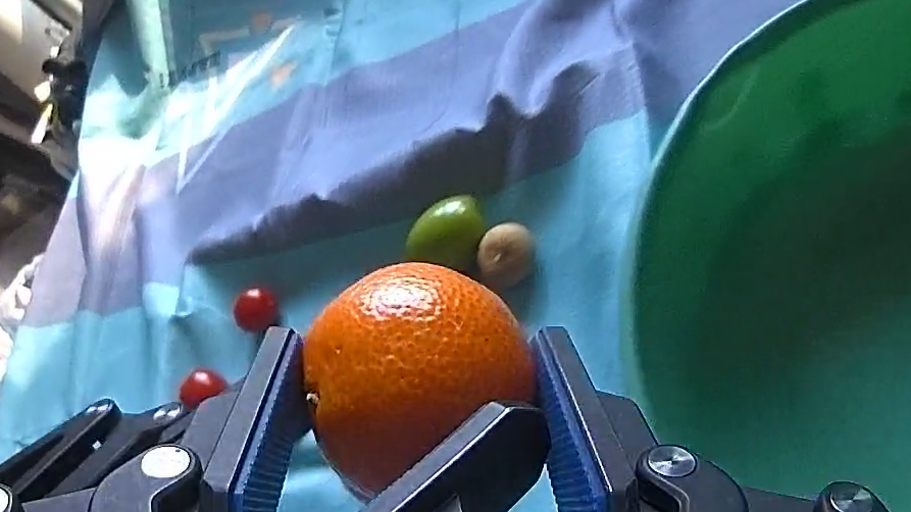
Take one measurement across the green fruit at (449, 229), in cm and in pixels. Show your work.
Actual size ~ 3.2 cm
Opposite edges: (415, 222), (482, 237)
Size in pixels = sqrt((482 - 415)**2 + (237 - 222)**2) = 69 px
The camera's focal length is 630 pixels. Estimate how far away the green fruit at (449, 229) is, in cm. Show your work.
Depth = focal length * actual size / size in pixels = 630 * 3.2 / 69 = 29.2 cm
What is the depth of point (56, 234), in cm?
64.2
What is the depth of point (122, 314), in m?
0.471
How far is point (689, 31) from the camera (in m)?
0.292
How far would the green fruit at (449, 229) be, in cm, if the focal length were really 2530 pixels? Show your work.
Depth = focal length * actual size / size in pixels = 2530 * 3.2 / 69 = 117.3 cm
